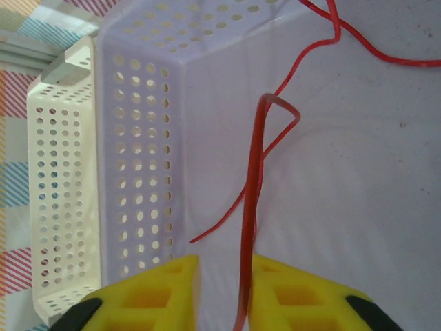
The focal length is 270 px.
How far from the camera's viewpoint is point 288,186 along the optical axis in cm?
19.3

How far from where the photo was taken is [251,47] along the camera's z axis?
208mm

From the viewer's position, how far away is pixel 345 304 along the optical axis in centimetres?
6.0

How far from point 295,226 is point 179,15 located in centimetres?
17.2

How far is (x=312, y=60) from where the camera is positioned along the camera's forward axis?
179 mm

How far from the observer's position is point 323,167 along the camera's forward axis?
0.577 feet

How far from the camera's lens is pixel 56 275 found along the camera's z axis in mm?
372

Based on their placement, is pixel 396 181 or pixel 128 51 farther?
pixel 128 51

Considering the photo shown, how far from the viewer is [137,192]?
9.11 inches

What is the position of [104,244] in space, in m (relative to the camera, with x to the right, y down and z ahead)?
(-0.090, 0.062, 0.214)

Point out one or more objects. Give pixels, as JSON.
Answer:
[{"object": "looped red strand", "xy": [254, 206]}]

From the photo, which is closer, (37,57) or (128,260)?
(128,260)

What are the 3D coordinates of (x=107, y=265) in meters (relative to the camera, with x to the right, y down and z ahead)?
(-0.088, 0.079, 0.214)

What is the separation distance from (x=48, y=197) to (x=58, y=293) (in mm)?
132

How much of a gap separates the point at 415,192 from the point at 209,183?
0.503 feet

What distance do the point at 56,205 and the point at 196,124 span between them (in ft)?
0.832

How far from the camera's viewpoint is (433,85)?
0.450ft

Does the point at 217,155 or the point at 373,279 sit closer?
the point at 373,279
